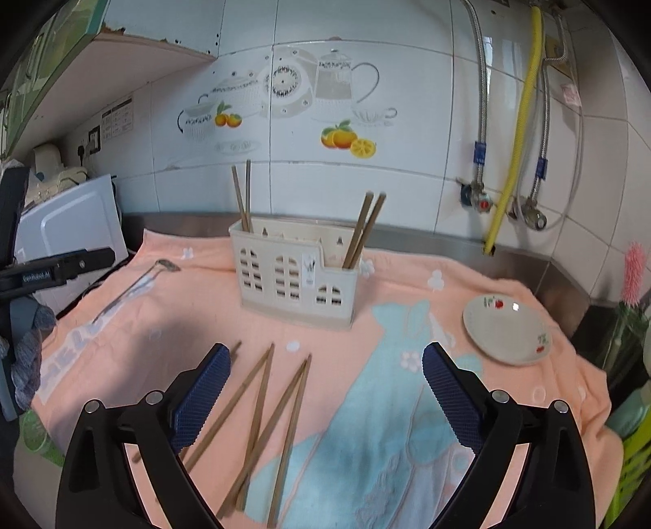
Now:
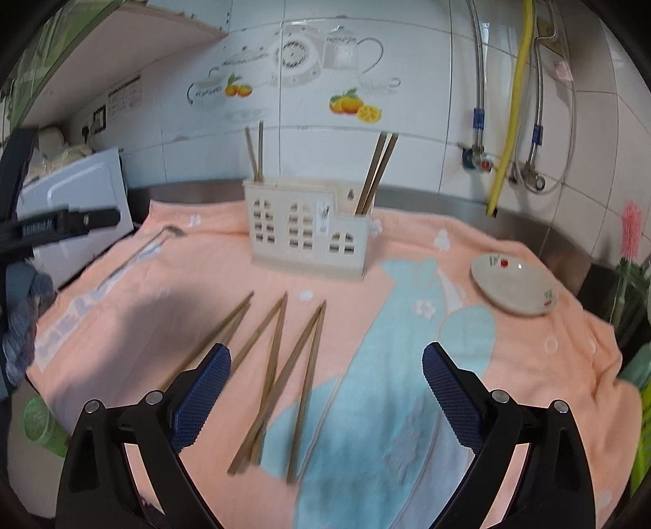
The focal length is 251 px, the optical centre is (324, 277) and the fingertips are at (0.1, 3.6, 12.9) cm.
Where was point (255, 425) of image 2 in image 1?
[240, 476]
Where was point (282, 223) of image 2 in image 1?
[268, 273]
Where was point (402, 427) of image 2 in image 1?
[375, 484]
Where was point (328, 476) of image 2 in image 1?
[304, 524]
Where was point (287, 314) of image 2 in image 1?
[272, 367]
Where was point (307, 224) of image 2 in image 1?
[294, 276]
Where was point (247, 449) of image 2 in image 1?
[233, 497]
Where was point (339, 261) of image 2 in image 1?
[326, 312]
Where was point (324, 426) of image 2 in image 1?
[302, 480]
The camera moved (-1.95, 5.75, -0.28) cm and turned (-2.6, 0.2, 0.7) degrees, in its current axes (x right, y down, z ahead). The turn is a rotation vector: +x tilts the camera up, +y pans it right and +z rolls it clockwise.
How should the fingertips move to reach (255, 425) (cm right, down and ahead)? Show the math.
Match in image 1: (240, 476)
Lens distortion: too large to triangulate
Estimated depth: about 19.1 cm
Right of the camera: about -6.2 cm
Down from the camera: about 13.3 cm
Offset = (right, down, depth) - fingertips = (-6.2, 13.3, 19.1) - (0.1, 3.6, 12.9) = (-6.3, 9.7, 6.2) cm
Between the fingers? no
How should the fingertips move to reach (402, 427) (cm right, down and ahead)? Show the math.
Match in image 1: (375, 484)
Lens distortion: too large to triangulate
Estimated depth: about 19.6 cm
Right of the camera: about 7.3 cm
Down from the camera: about 14.1 cm
Offset = (right, down, depth) - fingertips = (7.3, 14.1, 19.6) - (0.1, 3.6, 12.9) = (7.2, 10.5, 6.7) cm
Between the fingers? no
